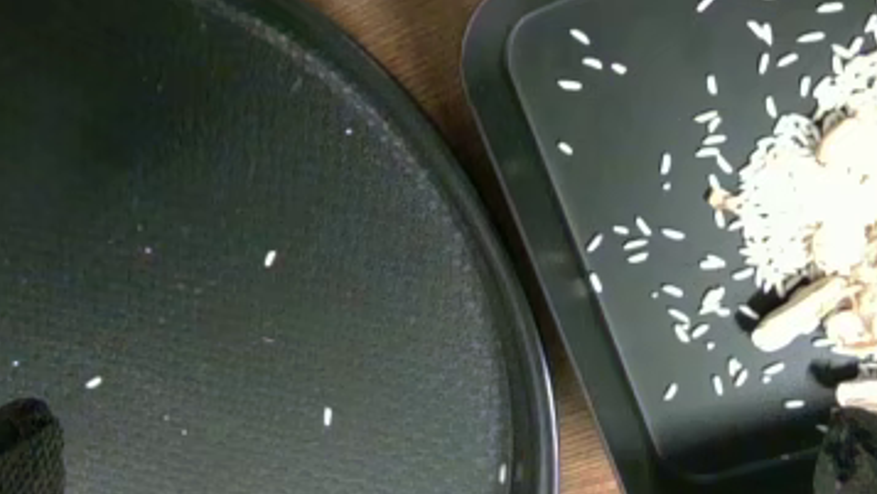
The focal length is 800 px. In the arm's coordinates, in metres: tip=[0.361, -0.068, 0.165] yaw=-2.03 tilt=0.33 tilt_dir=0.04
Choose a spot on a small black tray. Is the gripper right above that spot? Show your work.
Small black tray: pixel (713, 458)
Where the gripper would land: (519, 190)
Gap right in the image ≈ 0.067 m
Gap up in the image ≈ -0.090 m
Image right, in the arm's axes = (cos(yaw), sin(yaw)) = (cos(-2.03), sin(-2.03)) = (-0.443, -0.896)
Image up, in the arm's axes = (-sin(yaw), cos(yaw)) = (0.896, -0.443)
Move = gap right × image right + gap up × image up = 0.067 × (-0.443, -0.896) + (-0.090) × (0.896, -0.443) = (-0.110, -0.020) m
Target = tip + move = (0.361, -0.068) + (-0.110, -0.020) = (0.251, -0.088) m
Distance to move = √((-0.110)² + (-0.020)²) = 0.112 m
Lined up (within 0.02 m)? 0.112 ≥ 0.02, so no
